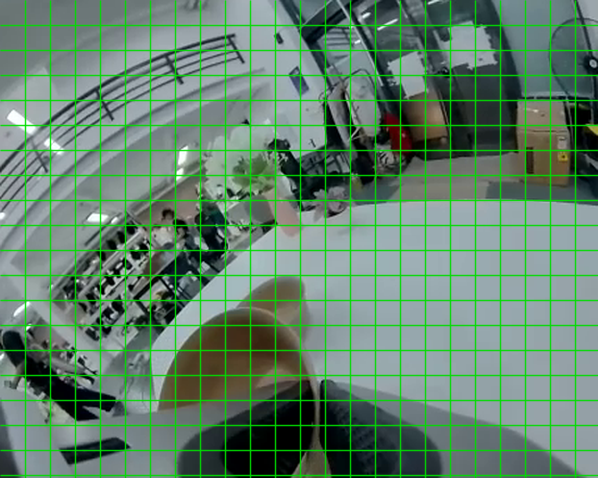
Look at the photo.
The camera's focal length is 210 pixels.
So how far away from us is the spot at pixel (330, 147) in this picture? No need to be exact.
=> approx. 3.8 meters
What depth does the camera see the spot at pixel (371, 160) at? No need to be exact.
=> approx. 3.2 meters
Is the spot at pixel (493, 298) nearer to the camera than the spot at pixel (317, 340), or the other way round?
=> the spot at pixel (493, 298)
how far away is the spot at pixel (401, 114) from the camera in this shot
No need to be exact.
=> approx. 2.9 meters
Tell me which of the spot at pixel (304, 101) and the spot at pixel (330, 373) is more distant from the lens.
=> the spot at pixel (304, 101)
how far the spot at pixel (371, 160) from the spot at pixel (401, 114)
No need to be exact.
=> approx. 0.9 meters
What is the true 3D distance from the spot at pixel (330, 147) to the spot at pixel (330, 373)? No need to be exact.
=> approx. 4.0 meters
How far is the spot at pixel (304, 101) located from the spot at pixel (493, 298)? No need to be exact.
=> approx. 4.5 meters
